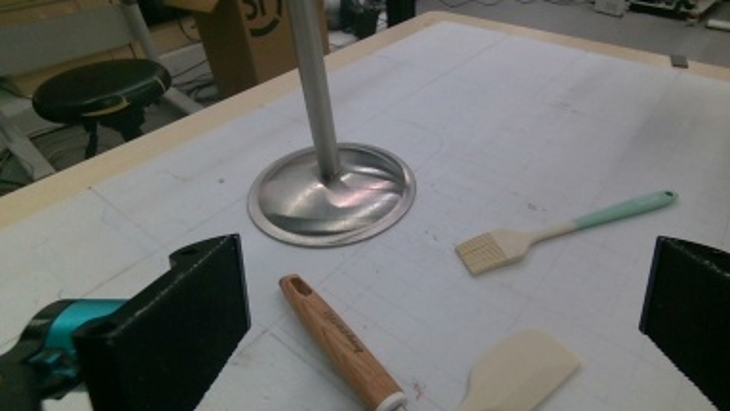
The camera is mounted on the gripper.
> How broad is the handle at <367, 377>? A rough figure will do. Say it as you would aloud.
Two centimetres
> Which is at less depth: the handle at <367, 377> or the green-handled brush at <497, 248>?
The handle
